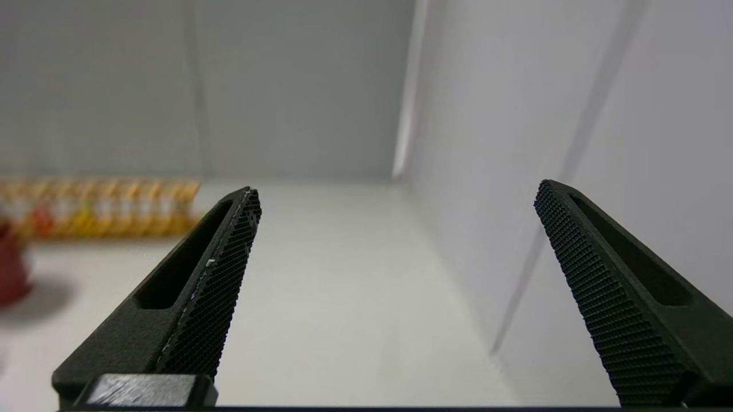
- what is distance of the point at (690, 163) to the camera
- ~9.1 inches
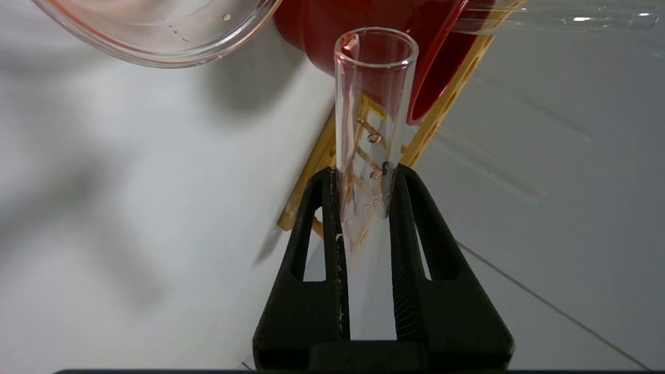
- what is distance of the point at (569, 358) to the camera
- ~18.5 inches
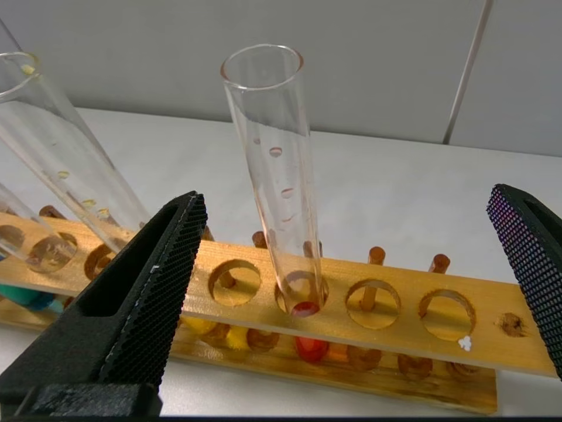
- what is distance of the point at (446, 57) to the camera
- ~10.5 inches
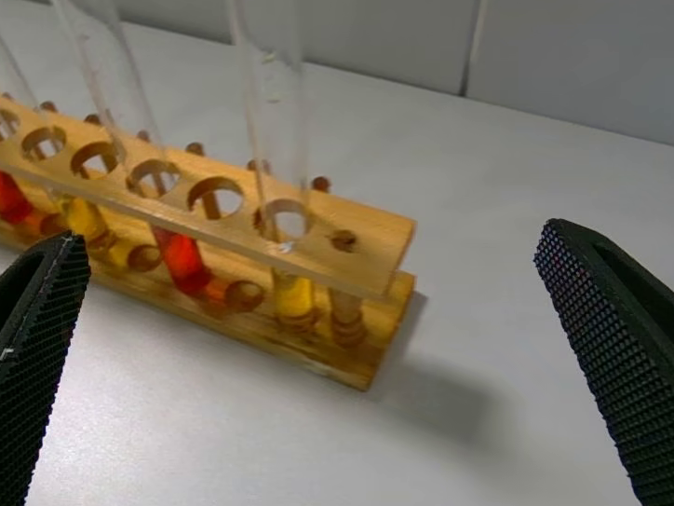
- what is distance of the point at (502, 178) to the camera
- ~14.2 inches
